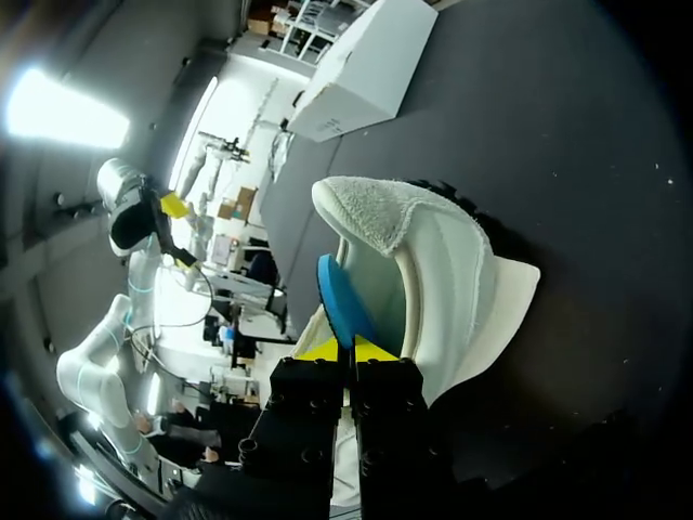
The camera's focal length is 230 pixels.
Going straight from the blue insole near column 335, row 297 to the point at column 259, row 80 covers 5250 mm.
Going straight from the point at column 218, row 102 to the shoe near column 432, row 271 covers 5248 mm.
Going straight from the point at column 401, row 102 to the point at column 334, row 154 covers 210 mm.
